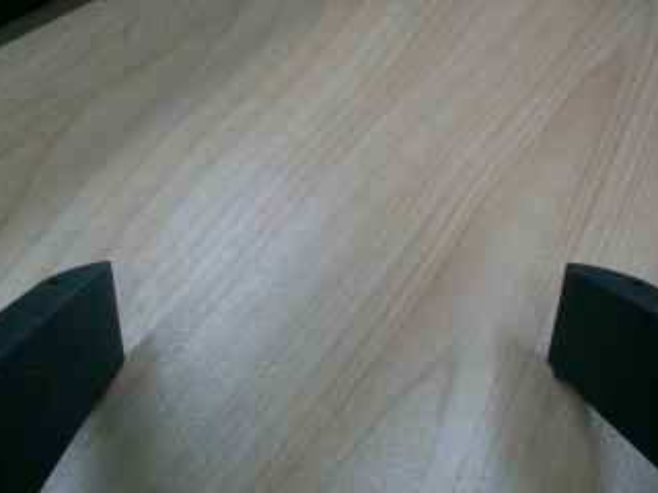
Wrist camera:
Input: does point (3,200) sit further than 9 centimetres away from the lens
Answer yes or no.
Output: Yes.
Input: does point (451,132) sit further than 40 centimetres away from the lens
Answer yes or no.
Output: No.
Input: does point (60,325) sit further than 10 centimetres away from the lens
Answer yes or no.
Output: No.
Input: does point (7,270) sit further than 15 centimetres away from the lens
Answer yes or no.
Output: No.
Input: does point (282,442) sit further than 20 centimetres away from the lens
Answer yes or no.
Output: No.
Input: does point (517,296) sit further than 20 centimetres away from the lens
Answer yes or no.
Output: No.
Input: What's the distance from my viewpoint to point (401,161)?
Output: 14 centimetres.
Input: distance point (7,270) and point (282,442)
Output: 8 centimetres.
